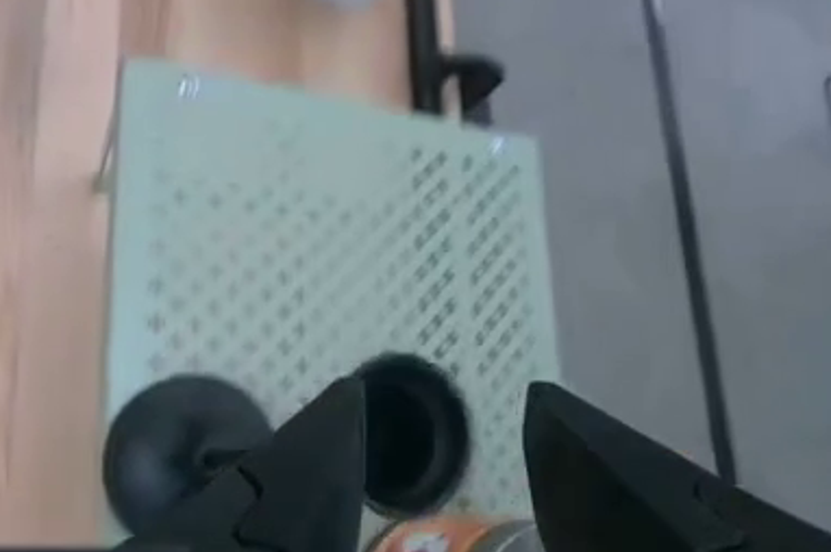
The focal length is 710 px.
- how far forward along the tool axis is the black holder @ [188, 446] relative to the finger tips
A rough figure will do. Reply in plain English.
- The remaining forward travel before the fingers are even with the black holder @ [188, 446] is 13 cm.
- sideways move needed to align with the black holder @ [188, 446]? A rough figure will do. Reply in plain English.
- The side-to-side move that centers the gripper on the black holder @ [188, 446] is 8 cm left.
